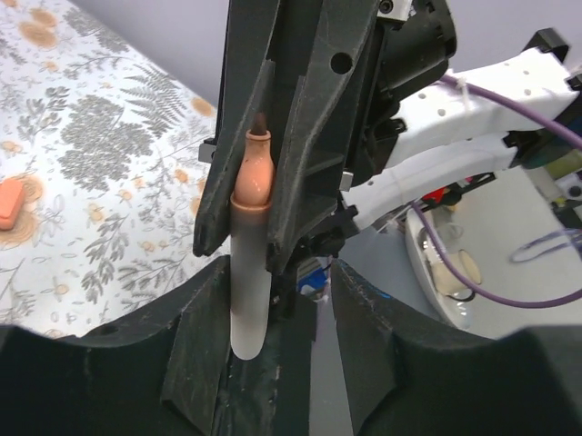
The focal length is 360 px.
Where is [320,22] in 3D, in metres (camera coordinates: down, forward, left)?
(-0.073, 0.130, -0.014)

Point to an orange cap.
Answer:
[7,202]

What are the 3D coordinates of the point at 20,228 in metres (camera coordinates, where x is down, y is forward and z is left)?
(0.007, 0.322, 0.241)

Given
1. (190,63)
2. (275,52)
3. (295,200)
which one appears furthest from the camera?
(190,63)

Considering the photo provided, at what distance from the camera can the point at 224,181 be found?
0.108 m

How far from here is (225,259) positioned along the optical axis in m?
0.135

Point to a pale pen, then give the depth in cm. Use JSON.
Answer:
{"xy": [247, 300], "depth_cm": 13.6}

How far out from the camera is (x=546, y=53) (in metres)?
0.332

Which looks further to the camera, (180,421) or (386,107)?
(386,107)

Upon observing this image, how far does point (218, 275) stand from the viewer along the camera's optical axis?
0.389 feet

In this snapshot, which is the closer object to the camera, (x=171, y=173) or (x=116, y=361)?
(x=116, y=361)

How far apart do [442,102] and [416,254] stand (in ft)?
1.906

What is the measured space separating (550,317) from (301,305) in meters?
2.065

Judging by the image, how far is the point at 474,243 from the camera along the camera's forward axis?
2.535 m

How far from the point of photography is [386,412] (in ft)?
0.228

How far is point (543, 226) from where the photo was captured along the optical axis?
2.230 m

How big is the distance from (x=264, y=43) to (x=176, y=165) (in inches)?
15.36

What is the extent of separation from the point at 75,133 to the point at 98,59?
0.517 ft

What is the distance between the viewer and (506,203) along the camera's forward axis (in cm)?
249.2
